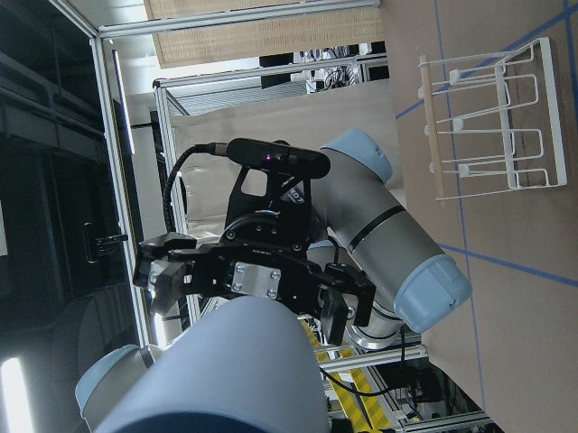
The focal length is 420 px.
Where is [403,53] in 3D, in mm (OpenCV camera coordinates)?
(335, -474, 1222)

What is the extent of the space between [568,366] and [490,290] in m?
0.24

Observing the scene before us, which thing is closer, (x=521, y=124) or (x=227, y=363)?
(x=227, y=363)

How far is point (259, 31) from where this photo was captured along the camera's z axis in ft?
5.81

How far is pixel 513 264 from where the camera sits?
812mm

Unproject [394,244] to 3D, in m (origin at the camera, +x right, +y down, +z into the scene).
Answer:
(0.103, 0.028, 0.409)

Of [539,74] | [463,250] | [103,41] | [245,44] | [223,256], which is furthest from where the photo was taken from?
[245,44]

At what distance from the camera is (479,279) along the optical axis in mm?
959

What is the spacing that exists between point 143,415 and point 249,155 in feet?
0.85

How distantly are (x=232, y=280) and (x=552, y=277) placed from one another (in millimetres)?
625

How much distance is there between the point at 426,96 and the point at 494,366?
25.50 inches

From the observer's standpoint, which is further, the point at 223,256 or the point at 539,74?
the point at 539,74

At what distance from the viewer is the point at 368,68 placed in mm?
1969

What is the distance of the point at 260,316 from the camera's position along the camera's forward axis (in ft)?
0.59

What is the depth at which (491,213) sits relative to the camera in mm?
865

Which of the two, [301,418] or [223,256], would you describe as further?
[223,256]

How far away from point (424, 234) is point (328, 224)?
0.338ft

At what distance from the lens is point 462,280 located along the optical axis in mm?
399

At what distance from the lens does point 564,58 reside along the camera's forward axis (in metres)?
0.60

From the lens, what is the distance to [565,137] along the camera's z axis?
24.38 inches

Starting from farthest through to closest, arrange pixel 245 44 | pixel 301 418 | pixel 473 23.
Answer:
pixel 245 44 > pixel 473 23 > pixel 301 418

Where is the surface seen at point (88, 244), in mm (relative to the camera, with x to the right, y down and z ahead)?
(-587, 88, 1222)

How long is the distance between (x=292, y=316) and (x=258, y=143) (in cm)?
19.0
